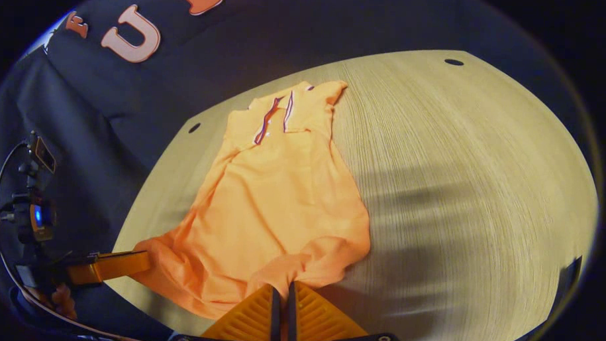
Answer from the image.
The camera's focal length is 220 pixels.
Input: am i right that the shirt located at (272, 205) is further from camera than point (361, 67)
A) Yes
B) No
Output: B)
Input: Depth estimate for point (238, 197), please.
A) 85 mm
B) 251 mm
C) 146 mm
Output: B)
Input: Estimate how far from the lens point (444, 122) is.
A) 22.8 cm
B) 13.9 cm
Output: A)
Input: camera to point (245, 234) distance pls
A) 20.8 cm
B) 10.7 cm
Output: A)
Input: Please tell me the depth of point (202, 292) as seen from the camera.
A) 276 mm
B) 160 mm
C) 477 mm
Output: B)
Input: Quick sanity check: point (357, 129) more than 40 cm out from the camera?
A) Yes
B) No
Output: B)
